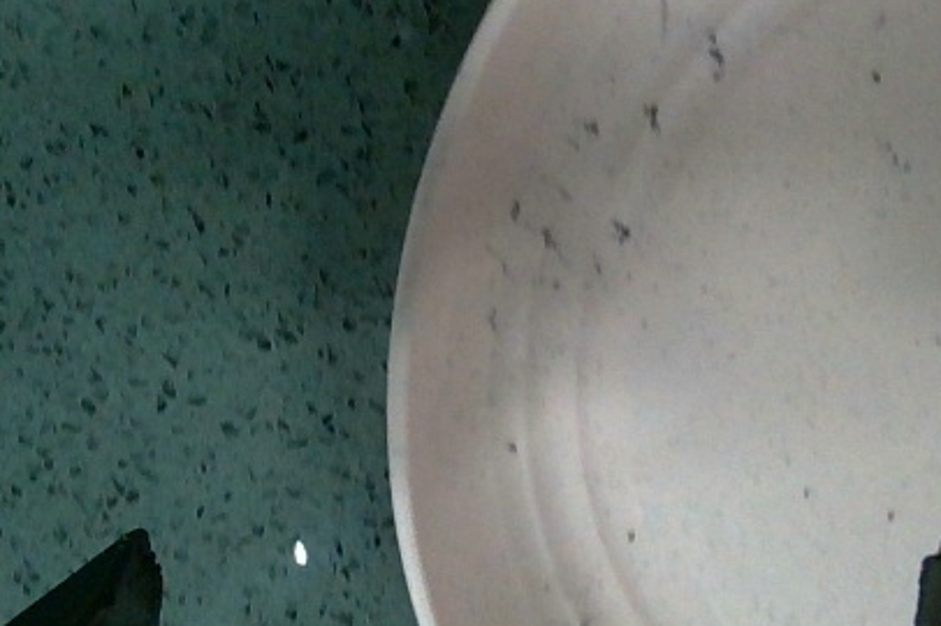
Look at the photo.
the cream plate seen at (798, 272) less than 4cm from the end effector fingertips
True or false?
false

